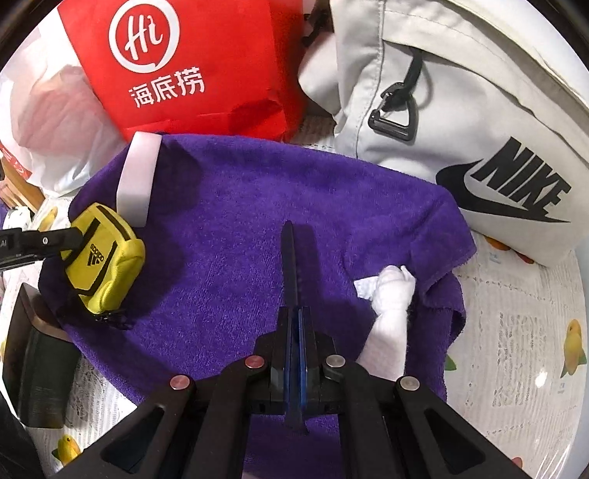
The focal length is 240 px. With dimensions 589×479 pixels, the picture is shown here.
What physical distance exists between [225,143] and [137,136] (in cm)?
9.4

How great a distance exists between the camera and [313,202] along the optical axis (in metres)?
0.188

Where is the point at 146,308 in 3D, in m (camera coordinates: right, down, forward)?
(-0.115, 0.052, 0.154)

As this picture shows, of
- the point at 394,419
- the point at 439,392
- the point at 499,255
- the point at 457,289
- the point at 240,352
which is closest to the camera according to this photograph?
the point at 394,419

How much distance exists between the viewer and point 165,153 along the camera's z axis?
0.710 feet

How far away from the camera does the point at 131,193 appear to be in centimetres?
15.8

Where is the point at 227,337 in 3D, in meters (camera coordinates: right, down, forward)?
(-0.044, 0.064, 0.142)

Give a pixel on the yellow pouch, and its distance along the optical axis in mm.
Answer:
(105, 263), 145 mm

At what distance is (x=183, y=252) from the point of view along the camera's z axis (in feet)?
0.580

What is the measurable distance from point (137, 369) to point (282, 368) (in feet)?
0.429

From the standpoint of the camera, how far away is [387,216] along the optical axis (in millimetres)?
165

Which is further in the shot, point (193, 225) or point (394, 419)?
point (193, 225)

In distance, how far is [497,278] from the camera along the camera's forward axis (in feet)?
0.487

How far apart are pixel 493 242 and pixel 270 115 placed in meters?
0.237

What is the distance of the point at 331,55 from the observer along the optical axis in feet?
0.475

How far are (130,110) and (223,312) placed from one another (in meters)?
0.247

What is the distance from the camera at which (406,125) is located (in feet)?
0.429

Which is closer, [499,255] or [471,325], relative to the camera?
[471,325]
